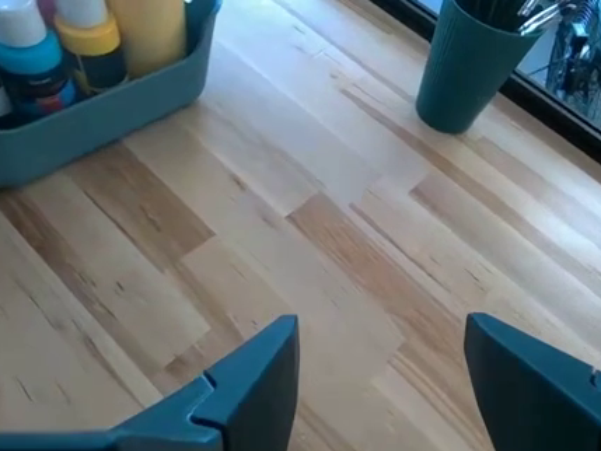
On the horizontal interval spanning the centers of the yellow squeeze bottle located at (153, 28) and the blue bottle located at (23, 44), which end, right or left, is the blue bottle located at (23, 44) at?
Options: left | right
left
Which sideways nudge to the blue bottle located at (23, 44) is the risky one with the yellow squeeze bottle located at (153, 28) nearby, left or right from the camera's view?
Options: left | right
right
